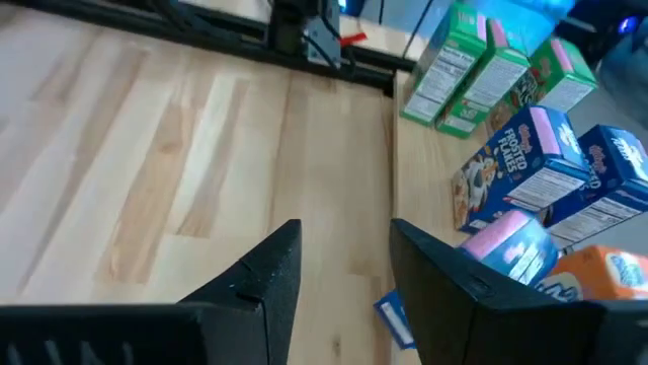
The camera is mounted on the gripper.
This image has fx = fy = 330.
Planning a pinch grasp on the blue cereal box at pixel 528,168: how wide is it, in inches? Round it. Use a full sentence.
For the blue cereal box at pixel 528,168, the width is 3 inches.
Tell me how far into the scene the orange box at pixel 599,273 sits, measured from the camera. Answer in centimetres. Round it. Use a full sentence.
The orange box at pixel 599,273 sits 21 centimetres from the camera.
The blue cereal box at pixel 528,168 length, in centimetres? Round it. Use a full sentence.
The span of the blue cereal box at pixel 528,168 along its longest direction is 13 centimetres.
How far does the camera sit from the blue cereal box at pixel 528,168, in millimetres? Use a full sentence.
The range from the camera to the blue cereal box at pixel 528,168 is 266 millimetres.
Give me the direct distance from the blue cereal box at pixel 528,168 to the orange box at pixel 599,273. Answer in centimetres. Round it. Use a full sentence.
A straight line from the blue cereal box at pixel 528,168 to the orange box at pixel 599,273 would be 9 centimetres long.
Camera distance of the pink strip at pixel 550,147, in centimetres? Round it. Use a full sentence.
The z-distance from the camera to the pink strip at pixel 550,147 is 26 centimetres.
